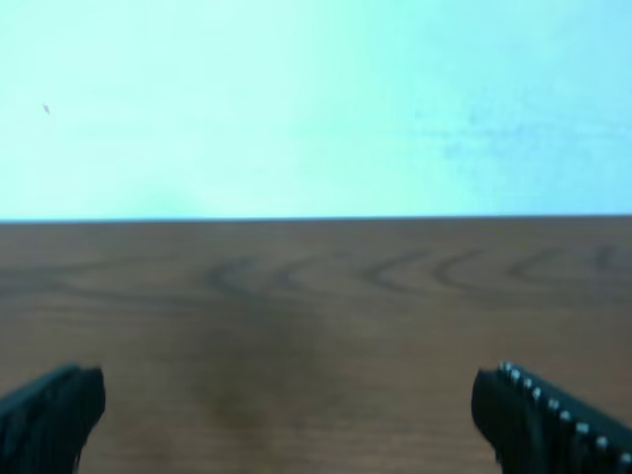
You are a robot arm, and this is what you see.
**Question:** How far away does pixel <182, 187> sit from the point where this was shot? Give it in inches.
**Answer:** About 21.2 inches from the camera.

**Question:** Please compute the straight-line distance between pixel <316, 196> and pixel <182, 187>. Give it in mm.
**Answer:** The distance is about 176 millimetres.

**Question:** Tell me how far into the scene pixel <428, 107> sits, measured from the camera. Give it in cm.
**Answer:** Roughly 50.5 centimetres.

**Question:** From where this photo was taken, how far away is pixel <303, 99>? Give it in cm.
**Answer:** About 47.6 centimetres.

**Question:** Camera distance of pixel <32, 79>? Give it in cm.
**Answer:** That's 41.7 centimetres.

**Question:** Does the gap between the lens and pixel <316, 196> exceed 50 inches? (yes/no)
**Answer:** no

